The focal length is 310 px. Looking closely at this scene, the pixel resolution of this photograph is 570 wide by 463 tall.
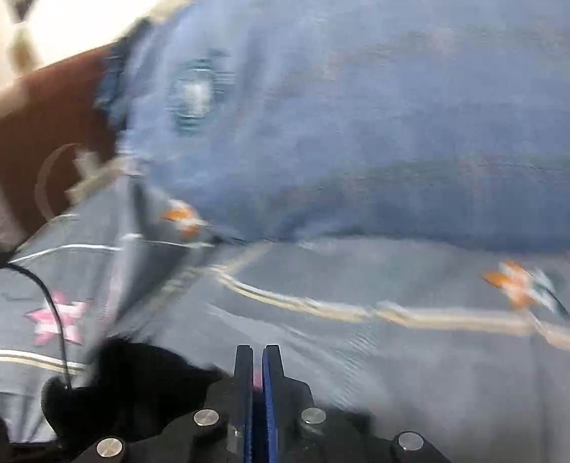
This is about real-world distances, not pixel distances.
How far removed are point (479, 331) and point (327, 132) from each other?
299 mm

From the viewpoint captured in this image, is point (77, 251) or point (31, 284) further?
point (77, 251)

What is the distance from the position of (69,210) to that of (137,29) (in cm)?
43.9

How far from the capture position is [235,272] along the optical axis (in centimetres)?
43.4

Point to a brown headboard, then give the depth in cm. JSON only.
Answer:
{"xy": [46, 119], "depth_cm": 52.1}

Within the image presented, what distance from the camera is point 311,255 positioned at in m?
0.42

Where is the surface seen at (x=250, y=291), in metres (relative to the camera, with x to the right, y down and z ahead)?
(-0.042, 0.074, 0.380)

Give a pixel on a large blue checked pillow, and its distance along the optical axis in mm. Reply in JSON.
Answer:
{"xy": [399, 94], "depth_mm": 342}

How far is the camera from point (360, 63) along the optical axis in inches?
13.92

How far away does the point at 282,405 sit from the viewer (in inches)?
3.18

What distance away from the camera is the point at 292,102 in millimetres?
414

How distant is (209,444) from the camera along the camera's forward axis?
2.53 inches

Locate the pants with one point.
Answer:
[147, 387]

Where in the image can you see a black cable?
(60,330)

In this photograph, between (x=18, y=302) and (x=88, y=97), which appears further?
(x=88, y=97)

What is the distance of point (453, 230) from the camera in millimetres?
366

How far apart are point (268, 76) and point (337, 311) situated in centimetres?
33.6

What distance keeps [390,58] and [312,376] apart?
1.211ft

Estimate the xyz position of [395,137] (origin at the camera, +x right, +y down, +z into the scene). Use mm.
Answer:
(138, -118, 360)

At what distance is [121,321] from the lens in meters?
0.38

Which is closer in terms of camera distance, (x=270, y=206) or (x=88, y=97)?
(x=270, y=206)
